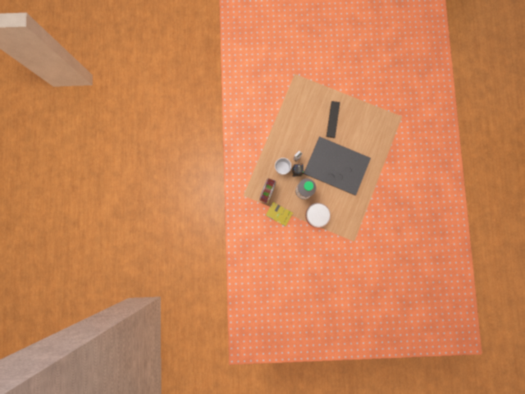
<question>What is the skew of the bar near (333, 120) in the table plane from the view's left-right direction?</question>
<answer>81 degrees</answer>
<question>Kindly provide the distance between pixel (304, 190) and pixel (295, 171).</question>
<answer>8.2cm</answer>
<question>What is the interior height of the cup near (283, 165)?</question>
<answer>4.0cm</answer>
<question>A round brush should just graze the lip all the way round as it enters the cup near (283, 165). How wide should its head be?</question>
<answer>5.5cm</answer>
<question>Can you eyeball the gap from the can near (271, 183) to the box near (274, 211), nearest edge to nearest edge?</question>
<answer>1.4cm</answer>
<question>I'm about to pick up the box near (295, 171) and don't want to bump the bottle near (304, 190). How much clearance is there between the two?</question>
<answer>2.4cm</answer>
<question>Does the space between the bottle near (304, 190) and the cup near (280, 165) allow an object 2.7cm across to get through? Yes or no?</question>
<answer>yes</answer>
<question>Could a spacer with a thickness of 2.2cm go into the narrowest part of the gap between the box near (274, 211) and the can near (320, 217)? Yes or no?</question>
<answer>yes</answer>
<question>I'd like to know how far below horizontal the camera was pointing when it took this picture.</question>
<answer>84 degrees</answer>
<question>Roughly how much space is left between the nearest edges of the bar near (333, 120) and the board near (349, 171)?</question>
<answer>1.0cm</answer>
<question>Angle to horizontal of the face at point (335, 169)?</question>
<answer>1 degree</answer>
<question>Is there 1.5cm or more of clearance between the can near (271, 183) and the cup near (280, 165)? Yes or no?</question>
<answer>yes</answer>
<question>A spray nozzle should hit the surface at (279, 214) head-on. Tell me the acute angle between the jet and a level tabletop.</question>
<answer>90 degrees</answer>
